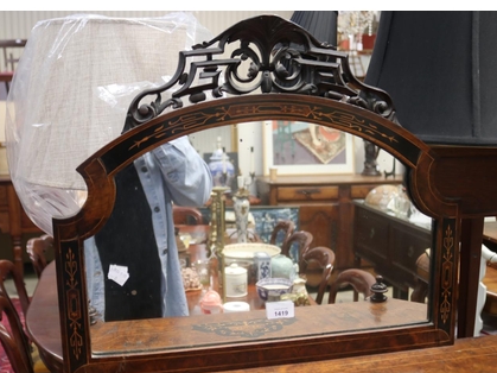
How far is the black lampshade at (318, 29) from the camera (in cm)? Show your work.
Endpoints: (290, 19), (337, 19)
Actual size ≈ 8.4 cm
Size in the image = 337 - 290 = 47 px
Focal length ≈ 550 px
Depth = focal length · actual size / size in the image = 550 · 8.4 / 47 = 98.3 cm
